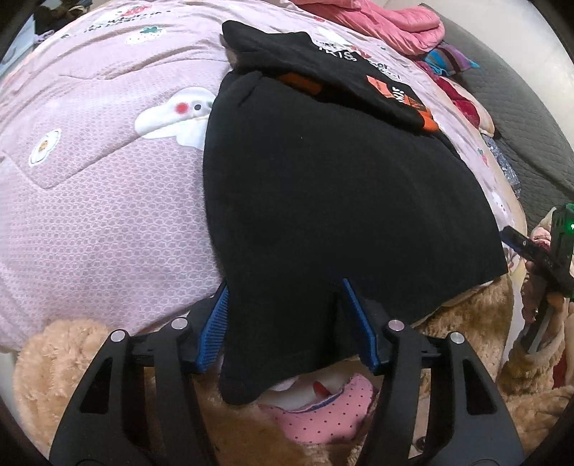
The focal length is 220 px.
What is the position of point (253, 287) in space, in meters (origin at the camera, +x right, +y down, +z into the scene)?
(-0.016, 0.029, 0.105)

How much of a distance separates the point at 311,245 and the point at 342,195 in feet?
0.145

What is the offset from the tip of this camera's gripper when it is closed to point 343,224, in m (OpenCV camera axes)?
(0.036, -0.037, 0.006)

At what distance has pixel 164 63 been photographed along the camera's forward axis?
6.10 inches

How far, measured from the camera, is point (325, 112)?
7.24 inches

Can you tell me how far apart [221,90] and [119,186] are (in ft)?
0.361

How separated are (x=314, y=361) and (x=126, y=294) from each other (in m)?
0.108

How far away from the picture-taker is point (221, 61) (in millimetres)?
191

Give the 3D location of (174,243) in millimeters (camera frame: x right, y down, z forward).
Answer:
(-58, 8, 103)

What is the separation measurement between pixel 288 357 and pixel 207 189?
0.328ft

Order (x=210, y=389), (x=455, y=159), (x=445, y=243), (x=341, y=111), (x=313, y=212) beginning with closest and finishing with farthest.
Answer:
(x=210, y=389), (x=313, y=212), (x=445, y=243), (x=341, y=111), (x=455, y=159)

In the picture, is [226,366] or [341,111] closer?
[226,366]

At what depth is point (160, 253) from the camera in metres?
0.099

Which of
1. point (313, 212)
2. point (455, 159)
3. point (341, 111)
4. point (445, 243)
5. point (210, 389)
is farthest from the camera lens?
point (455, 159)

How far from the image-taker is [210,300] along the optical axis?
91 mm

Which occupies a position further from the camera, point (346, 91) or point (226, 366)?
point (346, 91)

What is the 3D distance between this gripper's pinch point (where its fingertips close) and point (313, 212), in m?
0.047

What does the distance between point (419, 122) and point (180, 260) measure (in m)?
0.338

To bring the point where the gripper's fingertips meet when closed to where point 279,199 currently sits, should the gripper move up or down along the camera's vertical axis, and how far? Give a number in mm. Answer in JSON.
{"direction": "up", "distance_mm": 51}

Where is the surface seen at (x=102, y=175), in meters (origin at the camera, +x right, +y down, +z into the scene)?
(-0.113, -0.032, 0.097)

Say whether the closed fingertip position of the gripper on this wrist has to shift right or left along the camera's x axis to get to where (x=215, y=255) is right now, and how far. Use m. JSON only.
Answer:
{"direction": "left", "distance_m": 0.037}

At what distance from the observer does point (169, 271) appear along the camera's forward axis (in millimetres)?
98

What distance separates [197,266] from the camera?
0.344 feet

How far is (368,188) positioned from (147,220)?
0.492ft

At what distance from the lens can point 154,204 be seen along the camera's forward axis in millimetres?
106

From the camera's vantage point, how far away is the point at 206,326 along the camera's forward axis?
0.075 meters

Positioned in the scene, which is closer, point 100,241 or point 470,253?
point 100,241
